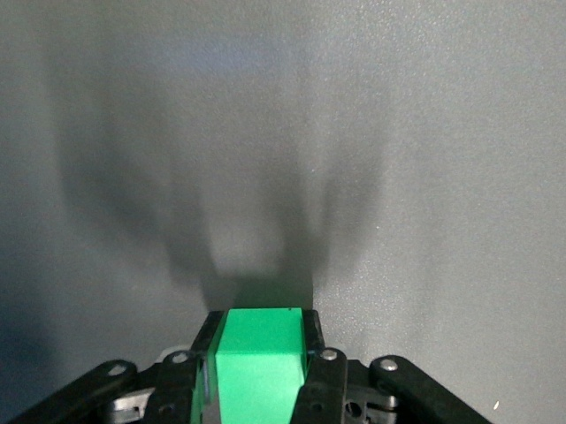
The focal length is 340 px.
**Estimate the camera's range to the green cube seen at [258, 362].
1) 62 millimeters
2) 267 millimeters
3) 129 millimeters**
3

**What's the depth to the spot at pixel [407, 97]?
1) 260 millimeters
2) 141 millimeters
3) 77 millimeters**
2

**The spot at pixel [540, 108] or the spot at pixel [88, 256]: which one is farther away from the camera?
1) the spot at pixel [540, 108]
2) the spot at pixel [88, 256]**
2

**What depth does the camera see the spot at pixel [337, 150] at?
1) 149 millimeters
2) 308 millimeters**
1

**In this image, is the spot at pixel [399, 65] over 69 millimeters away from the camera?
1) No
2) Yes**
2

